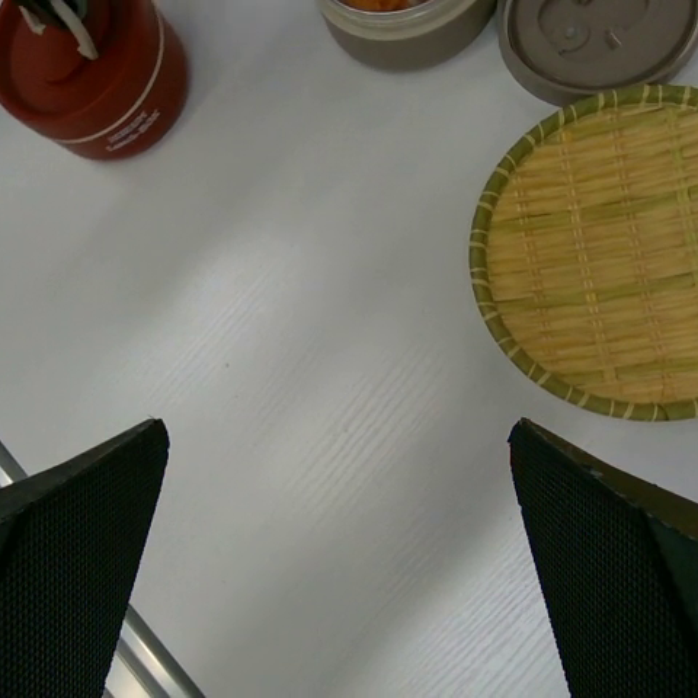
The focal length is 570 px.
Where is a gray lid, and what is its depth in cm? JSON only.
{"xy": [567, 50], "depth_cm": 33.1}
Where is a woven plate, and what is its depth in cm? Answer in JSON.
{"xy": [642, 253], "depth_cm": 30.4}
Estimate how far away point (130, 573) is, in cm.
12.5
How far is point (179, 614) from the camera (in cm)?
35.4
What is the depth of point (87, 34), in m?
0.340
